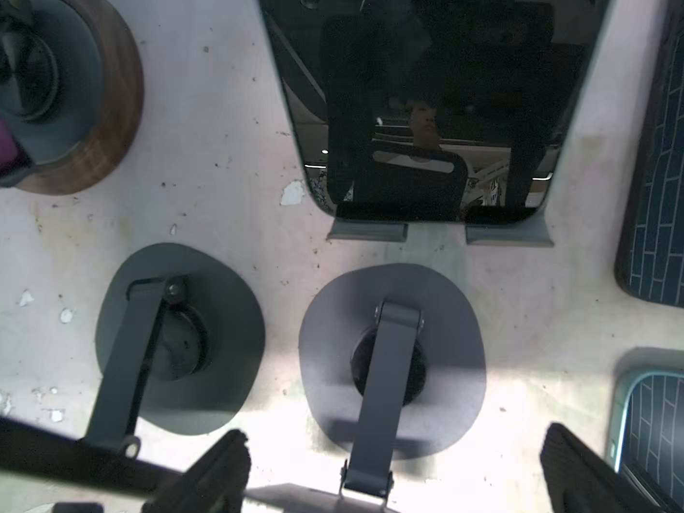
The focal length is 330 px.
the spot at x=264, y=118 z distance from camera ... 0.155 meters
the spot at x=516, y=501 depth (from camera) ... 0.135 meters
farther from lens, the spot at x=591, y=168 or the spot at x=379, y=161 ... The spot at x=591, y=168
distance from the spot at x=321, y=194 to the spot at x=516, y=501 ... 0.149 meters
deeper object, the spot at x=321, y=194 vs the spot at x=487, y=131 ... The spot at x=321, y=194
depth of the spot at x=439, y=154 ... 0.082 meters
